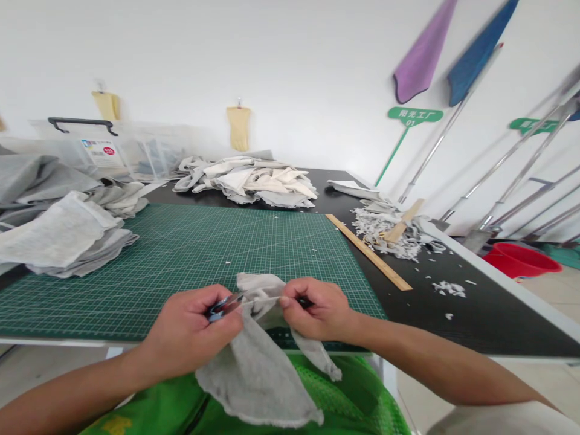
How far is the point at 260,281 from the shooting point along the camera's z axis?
10.12 inches

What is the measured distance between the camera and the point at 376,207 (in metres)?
0.74

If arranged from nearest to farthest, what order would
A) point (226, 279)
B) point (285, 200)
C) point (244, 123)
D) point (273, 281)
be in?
point (273, 281), point (226, 279), point (285, 200), point (244, 123)

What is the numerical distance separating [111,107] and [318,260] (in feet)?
4.92

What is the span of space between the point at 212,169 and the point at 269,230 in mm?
433

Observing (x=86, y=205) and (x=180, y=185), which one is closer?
(x=86, y=205)

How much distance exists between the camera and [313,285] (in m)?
0.20

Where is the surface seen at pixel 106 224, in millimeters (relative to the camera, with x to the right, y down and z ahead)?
(-419, 21, 388)

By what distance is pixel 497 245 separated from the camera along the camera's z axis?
1.70m

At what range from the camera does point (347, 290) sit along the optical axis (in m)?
0.36

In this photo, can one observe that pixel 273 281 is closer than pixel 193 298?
No

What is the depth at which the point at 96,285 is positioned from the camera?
11.51 inches

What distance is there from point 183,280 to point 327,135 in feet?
4.27

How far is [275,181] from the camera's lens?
2.287 feet

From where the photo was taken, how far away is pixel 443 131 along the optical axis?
1.19 metres

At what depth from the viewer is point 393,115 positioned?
3.692ft

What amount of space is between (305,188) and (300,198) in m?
0.07

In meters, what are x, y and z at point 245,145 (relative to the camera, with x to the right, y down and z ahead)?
(-0.284, -0.609, 1.149)

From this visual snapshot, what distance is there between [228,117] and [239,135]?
0.15 metres

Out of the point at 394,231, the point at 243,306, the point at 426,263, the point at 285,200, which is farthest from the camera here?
the point at 285,200

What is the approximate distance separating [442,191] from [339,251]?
1781mm

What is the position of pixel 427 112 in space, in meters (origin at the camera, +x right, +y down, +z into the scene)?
(0.791, -0.811, 1.140)

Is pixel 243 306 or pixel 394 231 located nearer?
pixel 243 306
